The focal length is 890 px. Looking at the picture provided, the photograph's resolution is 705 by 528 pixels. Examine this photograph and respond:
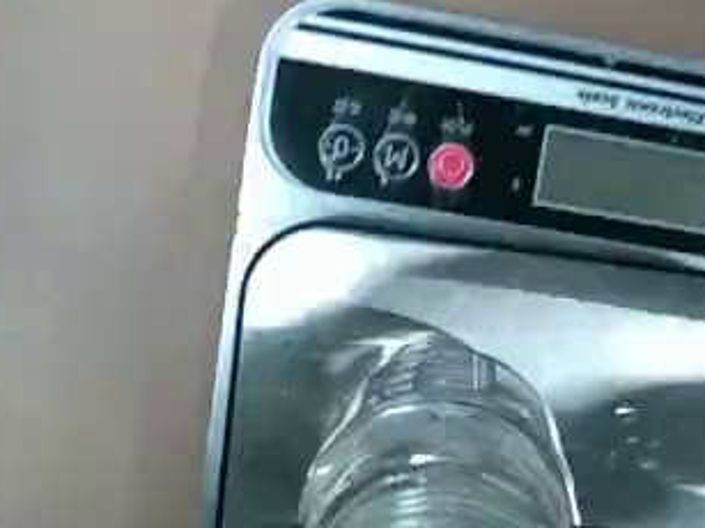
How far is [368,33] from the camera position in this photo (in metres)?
0.240

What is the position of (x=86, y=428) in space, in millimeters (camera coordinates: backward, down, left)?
(-267, 47, 75)

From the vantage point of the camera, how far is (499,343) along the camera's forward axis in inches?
9.27

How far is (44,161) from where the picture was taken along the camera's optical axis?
0.260m

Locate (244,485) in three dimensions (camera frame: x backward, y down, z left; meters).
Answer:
(-0.246, 0.060, 0.028)

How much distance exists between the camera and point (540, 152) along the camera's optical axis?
9.42 inches

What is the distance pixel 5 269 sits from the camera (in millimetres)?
264

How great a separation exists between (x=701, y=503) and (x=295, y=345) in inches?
4.72

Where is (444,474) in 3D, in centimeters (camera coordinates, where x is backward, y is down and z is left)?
(-14.2, 3.4, -1.5)

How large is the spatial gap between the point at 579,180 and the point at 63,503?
0.174m

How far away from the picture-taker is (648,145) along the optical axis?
238mm

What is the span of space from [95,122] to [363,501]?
0.159m

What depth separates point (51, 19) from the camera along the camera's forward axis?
25.6cm

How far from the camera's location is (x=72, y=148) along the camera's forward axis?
259mm

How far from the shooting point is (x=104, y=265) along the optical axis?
26.2 centimetres

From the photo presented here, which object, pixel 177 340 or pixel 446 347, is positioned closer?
pixel 446 347

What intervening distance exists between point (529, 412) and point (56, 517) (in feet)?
0.493

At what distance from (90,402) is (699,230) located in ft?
0.587

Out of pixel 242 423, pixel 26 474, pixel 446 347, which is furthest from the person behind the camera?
pixel 26 474

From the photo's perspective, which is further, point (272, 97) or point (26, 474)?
point (26, 474)

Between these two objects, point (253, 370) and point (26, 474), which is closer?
point (253, 370)

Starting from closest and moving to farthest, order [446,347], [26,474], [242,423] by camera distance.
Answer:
[446,347] → [242,423] → [26,474]

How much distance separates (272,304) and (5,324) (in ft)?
0.261
